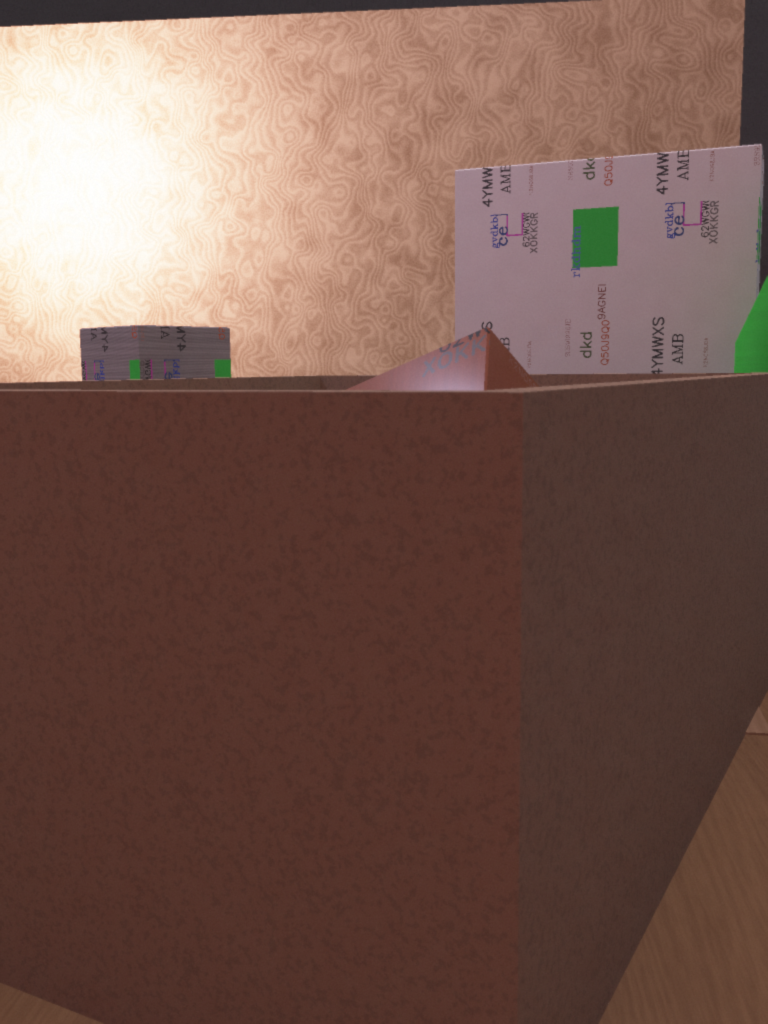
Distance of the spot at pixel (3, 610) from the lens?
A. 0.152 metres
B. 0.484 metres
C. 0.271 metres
C. 0.271 metres
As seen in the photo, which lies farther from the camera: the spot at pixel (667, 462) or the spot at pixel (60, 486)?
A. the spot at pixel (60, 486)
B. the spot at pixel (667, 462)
B. the spot at pixel (667, 462)
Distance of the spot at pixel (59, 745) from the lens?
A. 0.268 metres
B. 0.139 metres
A. 0.268 metres
